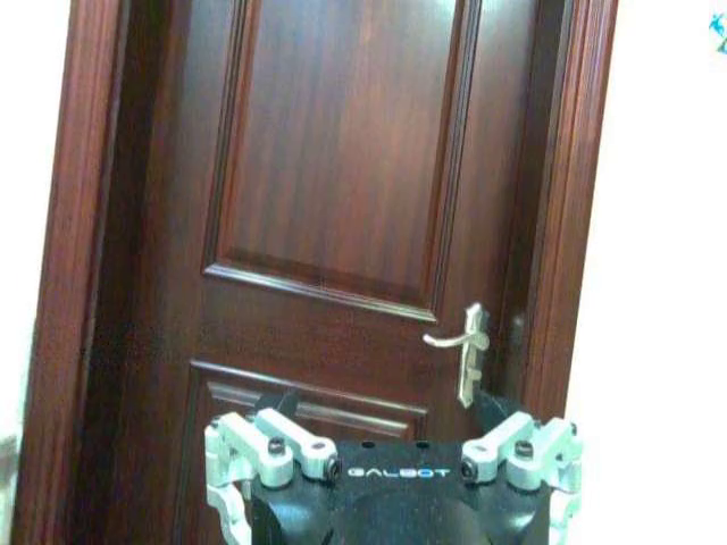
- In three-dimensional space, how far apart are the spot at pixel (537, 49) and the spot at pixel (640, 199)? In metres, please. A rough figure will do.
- 0.27 metres.
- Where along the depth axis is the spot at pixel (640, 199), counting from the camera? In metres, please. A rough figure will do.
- 0.61 metres.
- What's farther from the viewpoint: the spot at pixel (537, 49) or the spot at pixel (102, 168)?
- The spot at pixel (537, 49).
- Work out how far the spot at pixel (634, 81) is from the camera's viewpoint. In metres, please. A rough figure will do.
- 0.60 metres.
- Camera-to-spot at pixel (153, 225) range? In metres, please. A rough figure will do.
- 0.67 metres.
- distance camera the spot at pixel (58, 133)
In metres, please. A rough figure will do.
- 0.55 metres.
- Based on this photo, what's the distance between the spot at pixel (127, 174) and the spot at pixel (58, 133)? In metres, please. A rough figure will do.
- 0.10 metres.
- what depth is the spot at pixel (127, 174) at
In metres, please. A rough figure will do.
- 0.61 metres.
